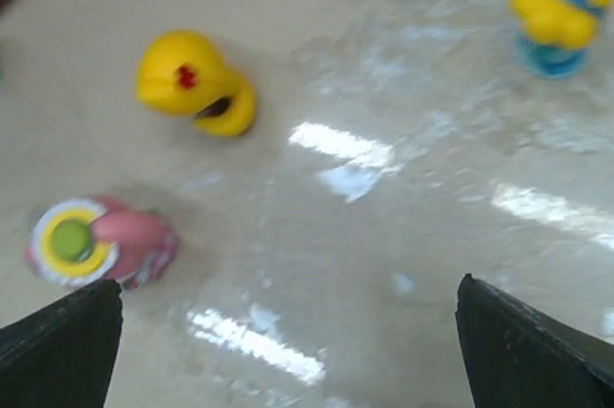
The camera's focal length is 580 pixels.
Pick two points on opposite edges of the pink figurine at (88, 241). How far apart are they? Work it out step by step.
True span ≈ 6.4 cm
Edge pixels: (31, 238), (178, 246)
Span in pixels = √((178 - 31)² + (246 - 238)²) = 147 px
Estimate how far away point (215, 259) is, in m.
0.259
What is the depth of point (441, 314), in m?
0.223
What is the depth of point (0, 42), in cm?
32.0
